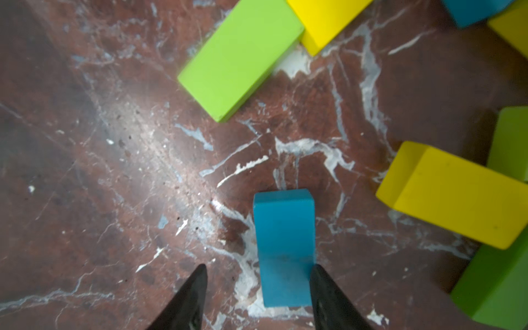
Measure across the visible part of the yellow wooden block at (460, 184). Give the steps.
Actual size ≈ 3.0 cm
Edges: (444, 227), (469, 161)
Size in the image = √((469 − 444)² + (227 − 161)²) = 71 px
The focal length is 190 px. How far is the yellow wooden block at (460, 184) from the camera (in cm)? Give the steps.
Depth = focal length × actual size ÷ size in the image = 190 × 3.0 ÷ 71 = 8.0 cm
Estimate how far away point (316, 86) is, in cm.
8.9
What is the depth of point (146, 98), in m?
0.093
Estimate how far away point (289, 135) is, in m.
0.095
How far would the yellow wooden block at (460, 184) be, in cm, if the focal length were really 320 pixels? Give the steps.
Depth = focal length × actual size ÷ size in the image = 320 × 3.0 ÷ 71 = 13.5 cm
